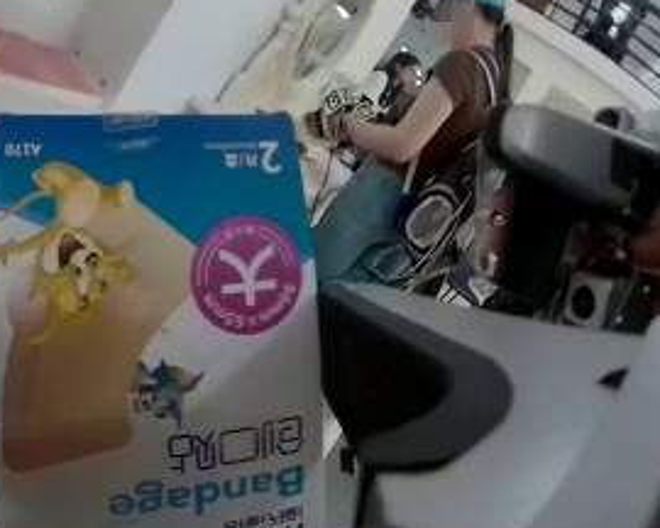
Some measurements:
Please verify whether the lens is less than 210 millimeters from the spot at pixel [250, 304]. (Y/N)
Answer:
Y
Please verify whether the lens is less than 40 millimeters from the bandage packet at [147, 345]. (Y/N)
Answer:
N
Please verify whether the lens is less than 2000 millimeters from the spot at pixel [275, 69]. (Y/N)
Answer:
Y
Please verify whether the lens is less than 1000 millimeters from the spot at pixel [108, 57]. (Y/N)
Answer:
Y
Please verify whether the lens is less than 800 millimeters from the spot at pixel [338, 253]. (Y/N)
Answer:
N
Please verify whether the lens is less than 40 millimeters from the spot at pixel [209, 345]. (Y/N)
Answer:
N
